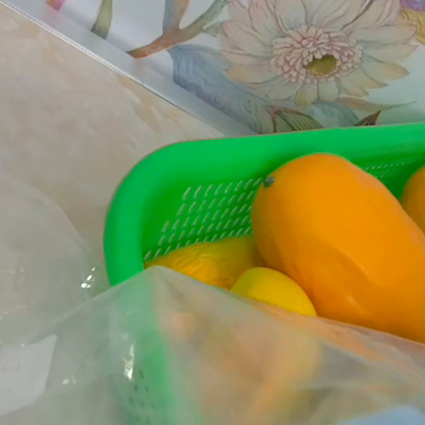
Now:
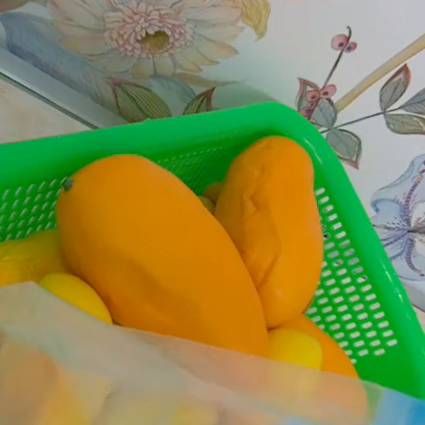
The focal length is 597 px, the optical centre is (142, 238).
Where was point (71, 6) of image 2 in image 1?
[240, 35]
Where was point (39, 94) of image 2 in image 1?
[206, 121]
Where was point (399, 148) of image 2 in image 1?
out of view
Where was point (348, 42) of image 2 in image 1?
out of view
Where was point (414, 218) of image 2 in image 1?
out of view
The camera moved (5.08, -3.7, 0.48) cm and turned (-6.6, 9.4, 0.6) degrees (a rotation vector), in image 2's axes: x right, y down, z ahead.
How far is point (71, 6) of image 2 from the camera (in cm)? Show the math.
In image 1: (240, 35)
Lens distortion: small, but non-square pixels can throw off triangulation
Estimated depth ≈ 42.1 cm
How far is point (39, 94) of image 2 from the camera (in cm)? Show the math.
In image 1: (206, 121)
Lens distortion: small, but non-square pixels can throw off triangulation
Estimated depth ≈ 45.0 cm
